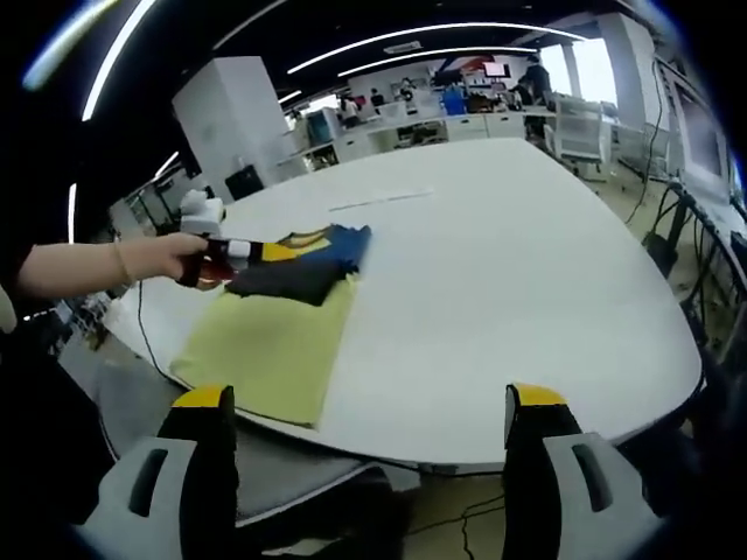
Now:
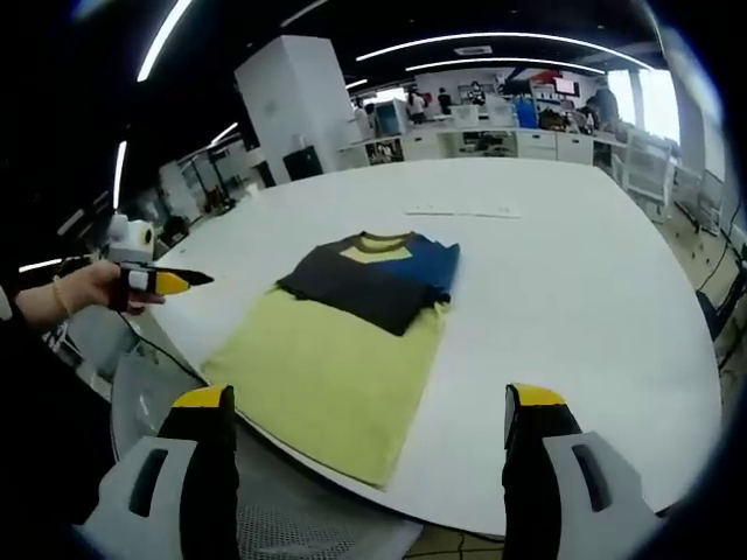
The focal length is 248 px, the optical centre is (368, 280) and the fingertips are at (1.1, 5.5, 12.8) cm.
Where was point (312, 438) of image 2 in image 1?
[256, 397]
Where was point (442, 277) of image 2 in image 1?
[353, 253]
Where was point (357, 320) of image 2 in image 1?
[287, 301]
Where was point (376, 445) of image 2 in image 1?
[305, 391]
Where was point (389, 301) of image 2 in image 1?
[310, 281]
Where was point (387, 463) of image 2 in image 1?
[316, 404]
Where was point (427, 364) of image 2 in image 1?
[342, 322]
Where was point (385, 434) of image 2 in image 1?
[312, 382]
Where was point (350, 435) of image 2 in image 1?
[285, 388]
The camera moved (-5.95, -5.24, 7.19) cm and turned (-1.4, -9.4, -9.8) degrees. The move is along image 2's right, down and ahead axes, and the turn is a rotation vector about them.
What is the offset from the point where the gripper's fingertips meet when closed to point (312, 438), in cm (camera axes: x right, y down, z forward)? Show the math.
Match in image 1: (256, 397)
Lens distortion: too large to triangulate
Estimated depth ≈ 23.5 cm
Right of the camera ≈ -6.4 cm
Down from the camera ≈ 17.9 cm
From the fingertips = (right, down, depth) - fingertips = (-6.4, 17.9, 23.5) - (1.1, 5.5, 12.8) = (-7.5, 12.4, 10.7) cm
Between the fingers? no
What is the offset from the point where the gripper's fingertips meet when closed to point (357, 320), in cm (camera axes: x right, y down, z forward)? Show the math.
Match in image 1: (287, 301)
Lens distortion: small
Corrected for the turn = (287, 301) rotated by (1.4, 9.4, 9.8) degrees = (328, 284)
Parallax in y = 284 - 320 = -36 px
Pixels from centre = 284 - 280 = 4 px
Depth = (focal length · move down - pixels from centre · move ahead) / parallax = (248 · (-5.24) - 4 · 7.19) / (-36) = (-1299.52 - 28.76) / (-36) = -1328.28 / (-36) = 36.9 cm
Right of the camera = (x - centre x) · depth / focal length = (357 - 368) · 36.9 / 248 = -1.6 cm
Down from the camera = (y - centre y) · depth / focal length = (320 - 280) · 36.9 / 248 = 6.0 cm
From the fingertips = (right, down, depth) - fingertips = (-1.6, 6.0, 36.9) - (1.1, 5.5, 12.8) = (-2.7, 0.5, 24.1) cm
Between the fingers? no
